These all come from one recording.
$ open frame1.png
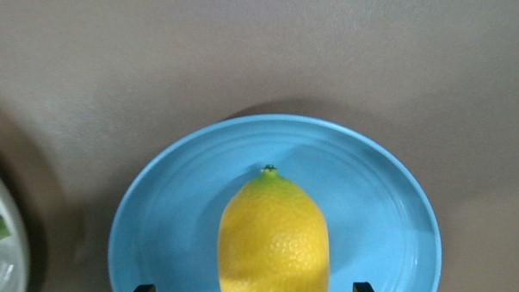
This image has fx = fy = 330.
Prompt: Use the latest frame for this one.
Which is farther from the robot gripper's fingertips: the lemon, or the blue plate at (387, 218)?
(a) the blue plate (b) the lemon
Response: a

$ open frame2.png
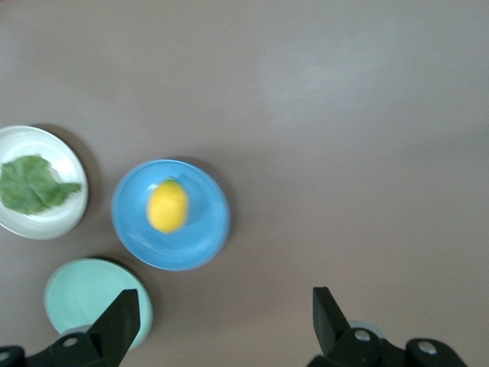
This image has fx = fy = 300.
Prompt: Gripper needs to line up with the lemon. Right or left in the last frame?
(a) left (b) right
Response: a

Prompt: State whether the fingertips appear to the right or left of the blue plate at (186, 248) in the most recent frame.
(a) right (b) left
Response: a

